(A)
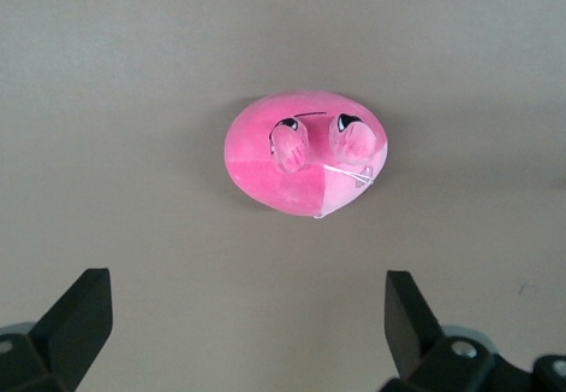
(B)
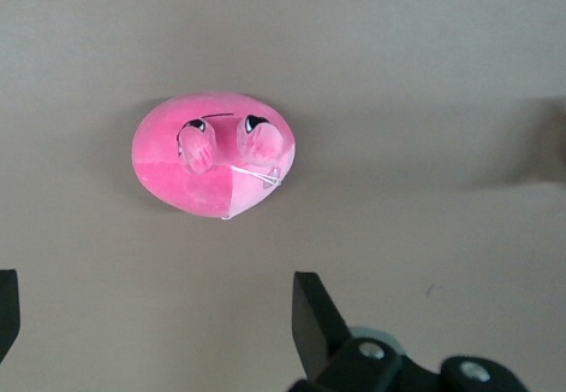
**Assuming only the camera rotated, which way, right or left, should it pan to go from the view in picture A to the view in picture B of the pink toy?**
Right.

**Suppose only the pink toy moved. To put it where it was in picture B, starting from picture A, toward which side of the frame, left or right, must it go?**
Left.

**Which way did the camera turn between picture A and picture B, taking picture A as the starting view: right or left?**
Right.

